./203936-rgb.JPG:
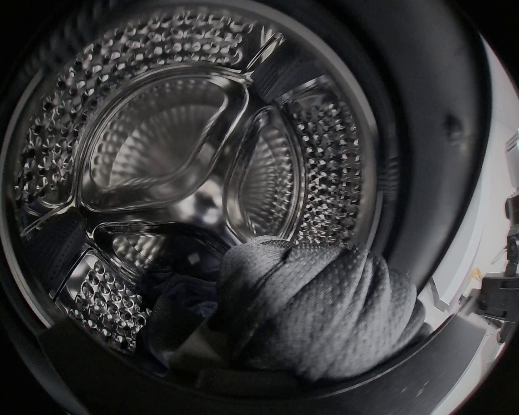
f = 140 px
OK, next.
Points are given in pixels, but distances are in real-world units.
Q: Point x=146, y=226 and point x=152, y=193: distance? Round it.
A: 3 inches
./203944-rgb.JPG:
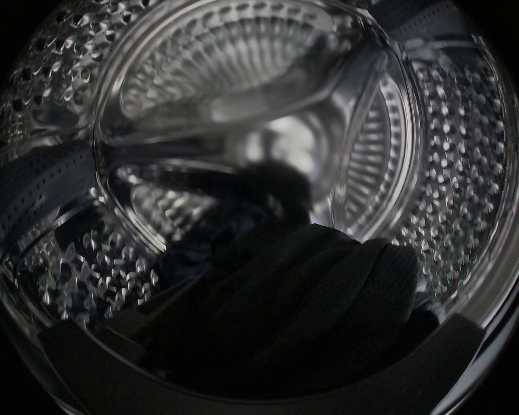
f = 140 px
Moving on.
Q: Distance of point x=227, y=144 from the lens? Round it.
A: 5 inches
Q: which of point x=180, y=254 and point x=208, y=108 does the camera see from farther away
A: point x=180, y=254
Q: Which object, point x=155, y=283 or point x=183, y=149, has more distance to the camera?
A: point x=155, y=283
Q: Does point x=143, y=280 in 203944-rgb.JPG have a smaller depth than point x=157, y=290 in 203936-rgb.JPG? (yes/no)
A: yes
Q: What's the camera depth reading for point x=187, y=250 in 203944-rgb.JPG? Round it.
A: 8 inches
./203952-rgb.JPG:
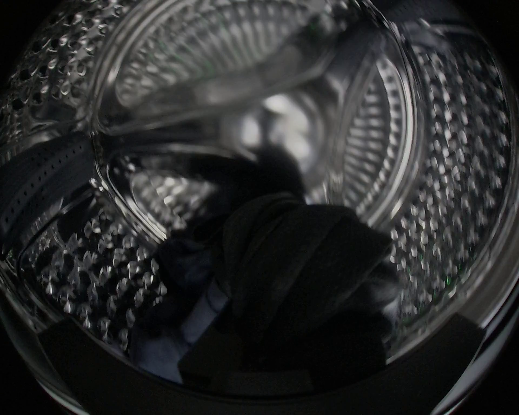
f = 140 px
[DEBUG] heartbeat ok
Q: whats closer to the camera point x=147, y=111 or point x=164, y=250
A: point x=147, y=111
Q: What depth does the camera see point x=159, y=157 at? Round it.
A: 6 inches
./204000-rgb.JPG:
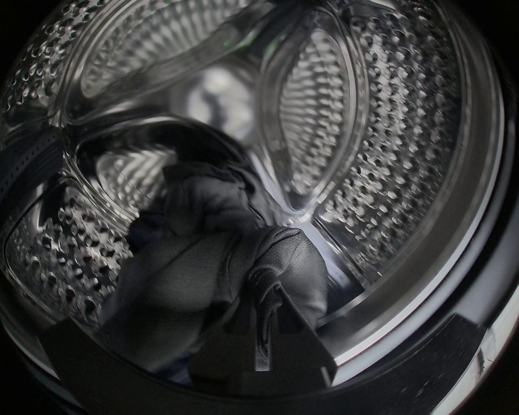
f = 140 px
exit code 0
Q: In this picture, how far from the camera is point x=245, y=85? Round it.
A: 5 inches
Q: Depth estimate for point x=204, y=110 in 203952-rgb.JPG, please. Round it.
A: 4 inches
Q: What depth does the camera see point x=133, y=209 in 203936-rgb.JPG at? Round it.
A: 8 inches
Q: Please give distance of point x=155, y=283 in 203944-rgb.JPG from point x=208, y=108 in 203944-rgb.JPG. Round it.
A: 9 inches
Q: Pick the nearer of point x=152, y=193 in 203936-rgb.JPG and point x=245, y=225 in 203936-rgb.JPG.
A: point x=152, y=193 in 203936-rgb.JPG
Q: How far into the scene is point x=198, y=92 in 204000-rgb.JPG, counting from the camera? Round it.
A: 5 inches
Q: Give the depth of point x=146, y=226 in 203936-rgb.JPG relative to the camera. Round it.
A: 9 inches
